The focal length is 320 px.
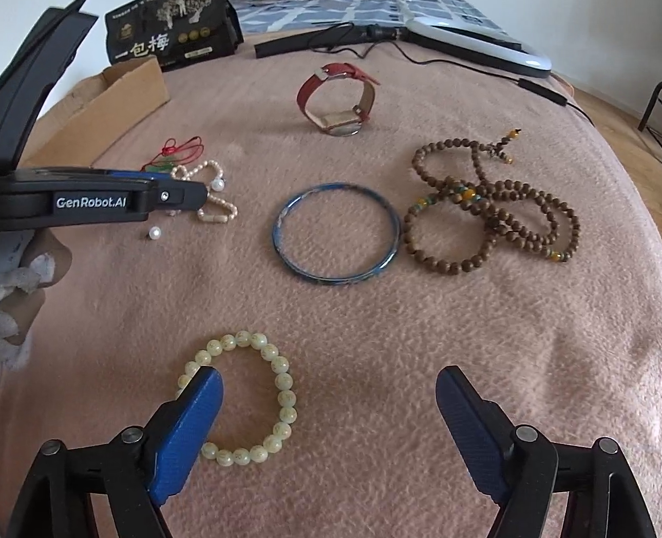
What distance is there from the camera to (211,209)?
0.191 metres

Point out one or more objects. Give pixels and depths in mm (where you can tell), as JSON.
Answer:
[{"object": "pale yellow bead bracelet", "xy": [280, 395]}, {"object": "red-strapped watch", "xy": [336, 97], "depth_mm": 267}, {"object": "blue bangle", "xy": [336, 232]}]

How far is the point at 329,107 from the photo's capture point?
255 mm

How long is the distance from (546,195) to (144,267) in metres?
0.268

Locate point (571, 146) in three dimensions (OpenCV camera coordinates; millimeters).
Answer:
(230, -121, 223)

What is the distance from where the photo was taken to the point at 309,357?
136 millimetres

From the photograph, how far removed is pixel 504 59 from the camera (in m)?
0.309

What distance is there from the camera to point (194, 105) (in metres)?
0.289

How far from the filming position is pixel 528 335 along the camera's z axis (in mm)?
132

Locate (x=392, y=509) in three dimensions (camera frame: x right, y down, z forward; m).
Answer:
(0.025, 0.094, 0.097)

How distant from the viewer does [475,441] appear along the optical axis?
6.8 centimetres

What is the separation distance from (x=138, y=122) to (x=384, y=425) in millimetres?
381

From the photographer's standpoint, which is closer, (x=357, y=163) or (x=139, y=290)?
(x=139, y=290)

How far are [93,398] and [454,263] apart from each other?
0.207 meters

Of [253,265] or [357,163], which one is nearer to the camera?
[253,265]

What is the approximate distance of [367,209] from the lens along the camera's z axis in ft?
0.593

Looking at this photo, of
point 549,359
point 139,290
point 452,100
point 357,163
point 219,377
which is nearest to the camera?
point 219,377

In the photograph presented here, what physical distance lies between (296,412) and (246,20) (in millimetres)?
874
